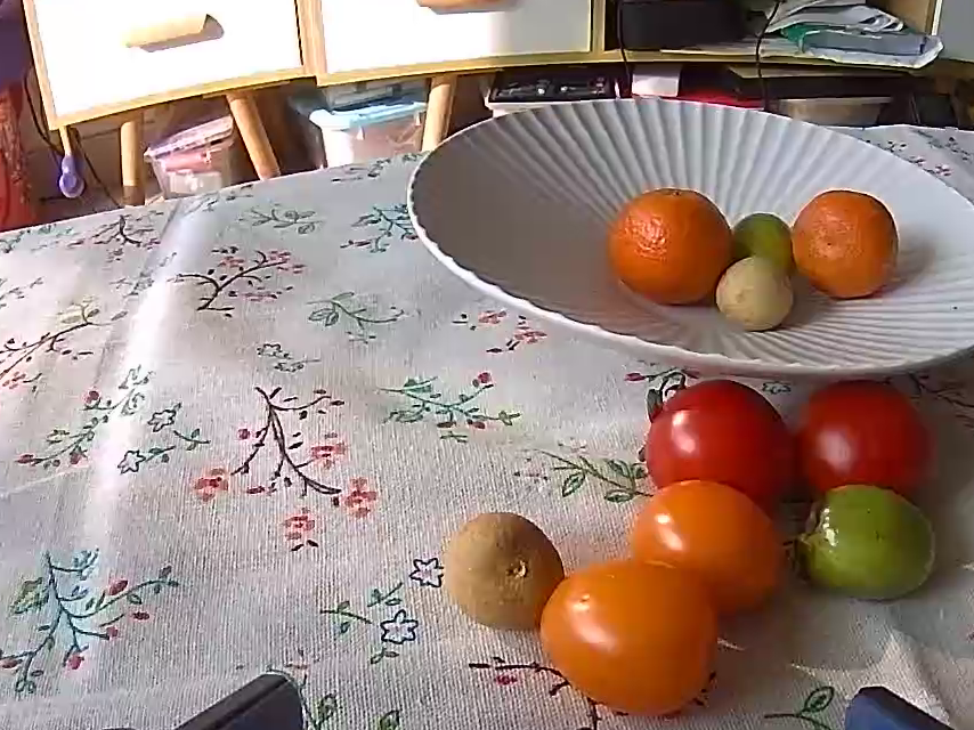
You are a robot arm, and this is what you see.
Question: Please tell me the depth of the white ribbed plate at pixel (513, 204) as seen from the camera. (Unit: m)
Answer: 0.288 metres.

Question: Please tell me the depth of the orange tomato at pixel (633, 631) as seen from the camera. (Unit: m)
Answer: 0.163 metres.

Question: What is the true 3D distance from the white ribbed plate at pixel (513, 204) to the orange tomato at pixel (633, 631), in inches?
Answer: 7.2 inches.

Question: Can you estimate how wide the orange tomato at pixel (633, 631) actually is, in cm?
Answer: 3.5 centimetres.

